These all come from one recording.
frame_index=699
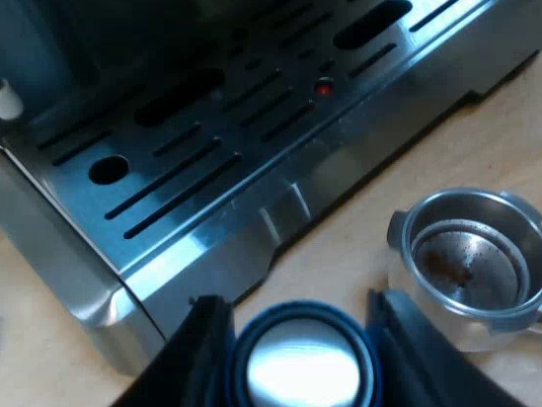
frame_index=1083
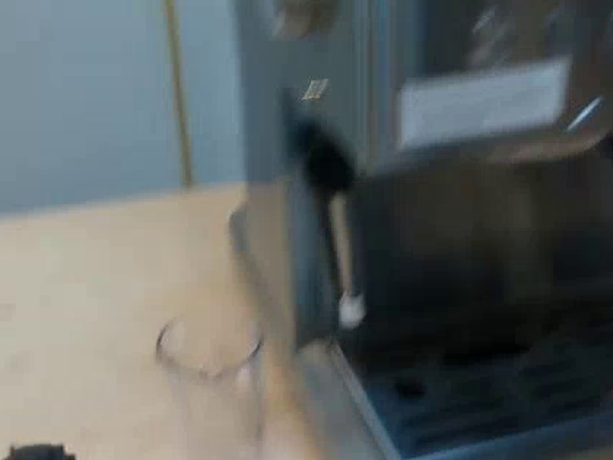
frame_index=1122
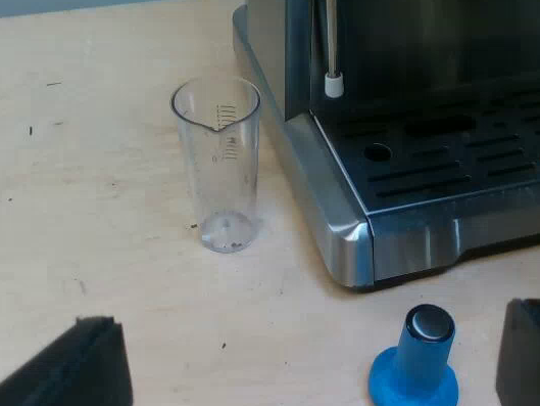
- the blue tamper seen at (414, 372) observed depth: 12.3 inches.
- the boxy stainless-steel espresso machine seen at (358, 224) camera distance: 14.7 inches.
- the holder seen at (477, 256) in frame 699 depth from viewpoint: 9.8 inches.
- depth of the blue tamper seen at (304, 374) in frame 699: 3.7 inches.
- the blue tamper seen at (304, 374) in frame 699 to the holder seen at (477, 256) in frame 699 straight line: 6.9 inches.
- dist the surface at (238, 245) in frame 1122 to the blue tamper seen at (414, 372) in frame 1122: 6.4 inches.
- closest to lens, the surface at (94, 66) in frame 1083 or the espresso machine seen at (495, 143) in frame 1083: The espresso machine seen at (495, 143) in frame 1083.
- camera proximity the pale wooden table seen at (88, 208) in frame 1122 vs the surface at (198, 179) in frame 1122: The surface at (198, 179) in frame 1122.
